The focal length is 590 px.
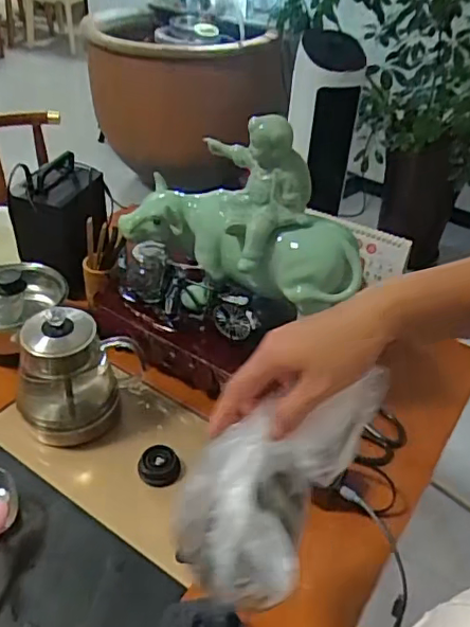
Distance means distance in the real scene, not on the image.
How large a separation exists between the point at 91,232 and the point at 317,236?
34.5 cm

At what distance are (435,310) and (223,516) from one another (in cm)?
21.7

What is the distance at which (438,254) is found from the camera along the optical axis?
262.4 cm

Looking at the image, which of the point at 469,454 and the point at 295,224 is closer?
the point at 295,224

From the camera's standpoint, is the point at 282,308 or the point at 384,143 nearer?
the point at 282,308

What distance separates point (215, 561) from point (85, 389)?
1.441 feet

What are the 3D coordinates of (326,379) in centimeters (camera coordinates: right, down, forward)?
(6.5, 4.7, 42.0)

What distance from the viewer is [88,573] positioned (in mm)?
673

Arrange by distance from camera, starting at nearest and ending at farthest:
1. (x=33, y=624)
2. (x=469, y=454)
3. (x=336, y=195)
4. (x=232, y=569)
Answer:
(x=232, y=569), (x=33, y=624), (x=469, y=454), (x=336, y=195)

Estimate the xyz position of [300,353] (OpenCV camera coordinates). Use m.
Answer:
(0.047, 0.028, 0.427)

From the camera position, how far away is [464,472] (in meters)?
1.68

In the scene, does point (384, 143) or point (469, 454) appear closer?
point (469, 454)

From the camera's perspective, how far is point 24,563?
2.224 ft

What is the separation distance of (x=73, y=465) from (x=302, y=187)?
46.4 cm

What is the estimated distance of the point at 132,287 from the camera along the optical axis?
2.968ft

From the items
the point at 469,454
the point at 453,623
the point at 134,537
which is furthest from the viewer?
the point at 469,454

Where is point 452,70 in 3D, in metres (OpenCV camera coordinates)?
(0.955, -1.067, 2.556)

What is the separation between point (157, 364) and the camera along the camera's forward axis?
895 mm

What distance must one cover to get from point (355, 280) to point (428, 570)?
3.409 ft

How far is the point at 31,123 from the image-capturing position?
1.54 meters

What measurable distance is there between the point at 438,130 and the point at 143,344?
2049mm

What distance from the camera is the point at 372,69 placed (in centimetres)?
256.5

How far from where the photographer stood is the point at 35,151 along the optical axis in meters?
1.59
